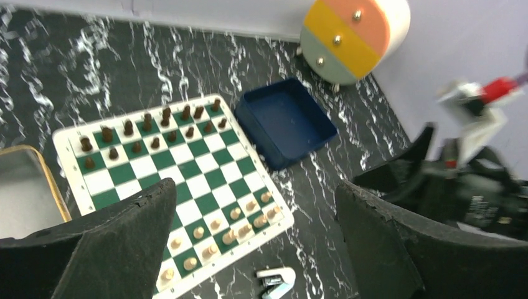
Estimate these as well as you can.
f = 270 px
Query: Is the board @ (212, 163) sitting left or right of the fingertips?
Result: Pretty sure it's left.
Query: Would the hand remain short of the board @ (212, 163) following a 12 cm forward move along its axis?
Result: yes
